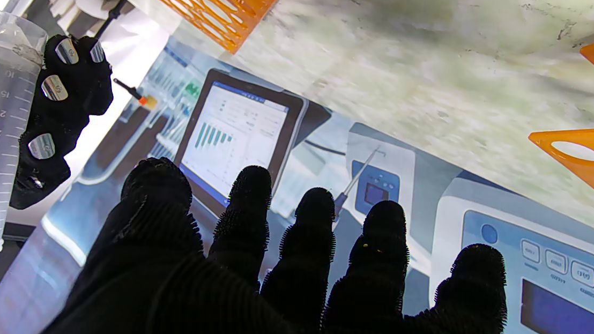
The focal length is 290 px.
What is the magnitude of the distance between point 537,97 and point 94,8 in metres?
1.775

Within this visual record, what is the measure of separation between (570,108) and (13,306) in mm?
1423

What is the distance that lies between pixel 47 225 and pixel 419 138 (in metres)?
1.191

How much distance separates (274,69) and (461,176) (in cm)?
38.6

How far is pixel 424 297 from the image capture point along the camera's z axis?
19.81 inches

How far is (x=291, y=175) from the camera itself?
2.269 ft

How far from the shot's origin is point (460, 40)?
19.0 cm

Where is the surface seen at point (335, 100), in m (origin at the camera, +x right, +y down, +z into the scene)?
(0.061, -0.107, 0.475)

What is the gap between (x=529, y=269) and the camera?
18.16 inches

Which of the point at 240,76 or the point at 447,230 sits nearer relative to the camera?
the point at 447,230

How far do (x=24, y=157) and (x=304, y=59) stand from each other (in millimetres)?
311

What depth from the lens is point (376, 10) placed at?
21.1 cm

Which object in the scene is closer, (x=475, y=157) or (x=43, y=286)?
(x=475, y=157)

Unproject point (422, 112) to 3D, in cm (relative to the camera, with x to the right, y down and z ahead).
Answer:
(13.5, -5.8, 32.4)

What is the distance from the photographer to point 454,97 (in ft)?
0.837

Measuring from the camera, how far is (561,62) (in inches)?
6.31

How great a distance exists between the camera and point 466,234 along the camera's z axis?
0.510 metres

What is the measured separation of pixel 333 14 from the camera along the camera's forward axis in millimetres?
249

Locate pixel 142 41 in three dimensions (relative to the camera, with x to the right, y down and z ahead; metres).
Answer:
(-0.650, -0.528, 1.200)

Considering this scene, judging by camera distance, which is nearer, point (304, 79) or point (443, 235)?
point (304, 79)

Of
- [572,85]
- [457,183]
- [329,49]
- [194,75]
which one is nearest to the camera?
[572,85]

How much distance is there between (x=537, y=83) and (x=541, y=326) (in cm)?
43.2

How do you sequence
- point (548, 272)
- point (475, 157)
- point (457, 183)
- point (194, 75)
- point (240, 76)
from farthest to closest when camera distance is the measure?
point (194, 75) > point (240, 76) > point (457, 183) > point (548, 272) > point (475, 157)
